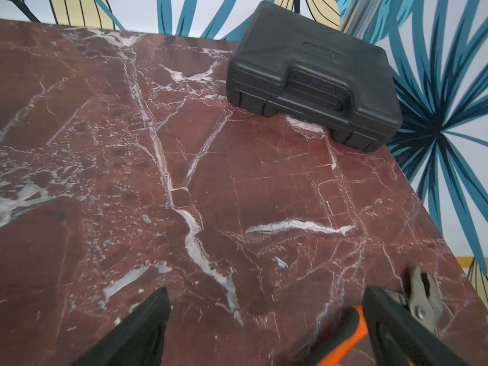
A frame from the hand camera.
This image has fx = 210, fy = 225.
Question: Say whether the arm needs to shift left or right to align with the black case at column 302, row 70.
Answer: right

Question: In the gripper's frame, what's the up/down move from the current aim to the black case at column 302, row 70?
Answer: 0.088 m up

Question: Ignoring left-right and up-down, how far ahead of the fingers along the tool axis is the black case at column 302, row 70?
Answer: 0.232 m

